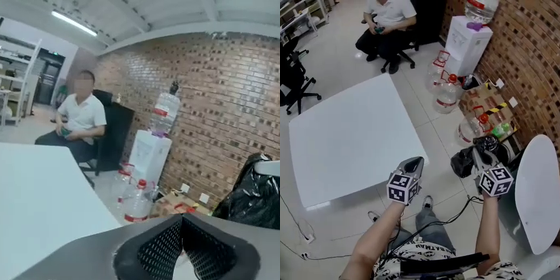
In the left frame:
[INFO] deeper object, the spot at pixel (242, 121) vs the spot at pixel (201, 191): the spot at pixel (201, 191)
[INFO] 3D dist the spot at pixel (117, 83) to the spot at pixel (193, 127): 1.926 meters
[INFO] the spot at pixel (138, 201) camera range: 0.838 meters
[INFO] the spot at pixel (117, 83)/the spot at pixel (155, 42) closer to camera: the spot at pixel (155, 42)
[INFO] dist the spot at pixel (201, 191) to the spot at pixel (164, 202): 0.422 meters
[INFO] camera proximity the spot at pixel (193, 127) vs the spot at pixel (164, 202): the spot at pixel (164, 202)
